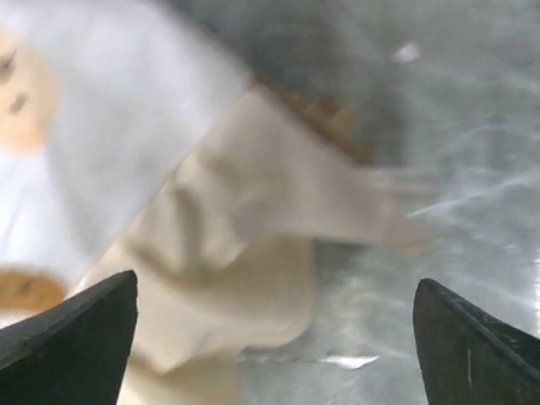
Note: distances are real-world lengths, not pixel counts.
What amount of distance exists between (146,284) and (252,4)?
0.624ft

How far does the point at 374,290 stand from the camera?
29.5 cm

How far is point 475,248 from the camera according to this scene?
0.909 feet

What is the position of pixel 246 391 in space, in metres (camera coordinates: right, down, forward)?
(-0.015, 0.118, 0.321)

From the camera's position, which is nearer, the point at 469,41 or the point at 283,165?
the point at 283,165

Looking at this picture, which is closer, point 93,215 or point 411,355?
point 93,215

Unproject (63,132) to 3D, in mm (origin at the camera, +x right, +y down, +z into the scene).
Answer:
(-67, -23, 172)

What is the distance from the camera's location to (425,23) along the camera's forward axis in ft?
0.925

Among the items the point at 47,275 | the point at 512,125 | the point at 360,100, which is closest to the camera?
the point at 47,275

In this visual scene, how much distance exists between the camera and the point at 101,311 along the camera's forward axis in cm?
12.3

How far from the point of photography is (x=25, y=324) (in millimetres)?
104

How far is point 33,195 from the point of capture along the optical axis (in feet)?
0.590

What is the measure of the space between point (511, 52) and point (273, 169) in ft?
0.542

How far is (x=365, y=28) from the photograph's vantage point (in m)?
0.292

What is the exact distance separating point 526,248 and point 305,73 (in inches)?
6.14

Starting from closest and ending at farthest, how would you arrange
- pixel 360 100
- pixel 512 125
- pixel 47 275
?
pixel 47 275 → pixel 512 125 → pixel 360 100

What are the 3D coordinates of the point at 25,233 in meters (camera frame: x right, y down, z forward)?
(-0.086, 0.011, 0.186)

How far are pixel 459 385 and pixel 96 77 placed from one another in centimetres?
13.7

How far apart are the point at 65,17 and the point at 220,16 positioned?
16.7 centimetres

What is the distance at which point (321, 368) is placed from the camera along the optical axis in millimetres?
306

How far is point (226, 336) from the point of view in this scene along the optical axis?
8.60 inches

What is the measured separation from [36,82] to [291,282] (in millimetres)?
127

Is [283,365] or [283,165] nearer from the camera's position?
[283,165]
